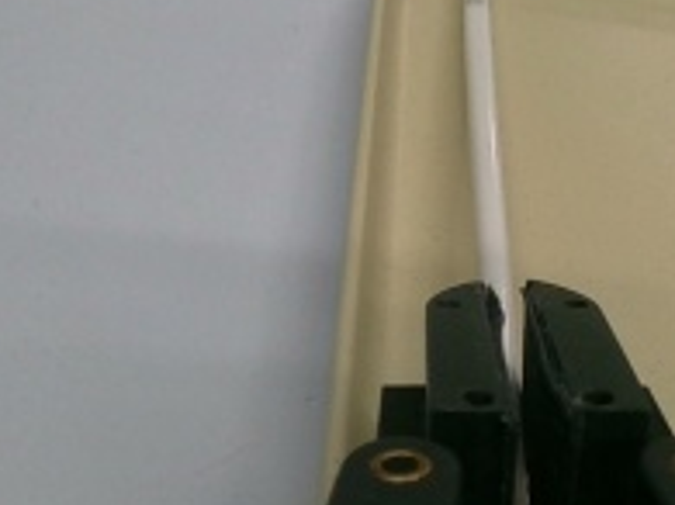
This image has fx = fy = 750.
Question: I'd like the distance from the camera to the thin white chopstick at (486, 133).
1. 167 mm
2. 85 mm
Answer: 1

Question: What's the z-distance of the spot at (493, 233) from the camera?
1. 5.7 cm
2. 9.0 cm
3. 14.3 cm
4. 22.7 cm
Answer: 3

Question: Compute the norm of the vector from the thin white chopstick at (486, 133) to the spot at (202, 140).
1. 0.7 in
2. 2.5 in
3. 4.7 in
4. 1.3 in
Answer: 2

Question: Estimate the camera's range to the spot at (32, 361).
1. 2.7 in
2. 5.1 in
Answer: 2

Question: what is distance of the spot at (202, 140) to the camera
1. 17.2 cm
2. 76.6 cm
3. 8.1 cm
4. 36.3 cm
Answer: 1

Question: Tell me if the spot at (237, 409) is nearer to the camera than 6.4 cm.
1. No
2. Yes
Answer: 1

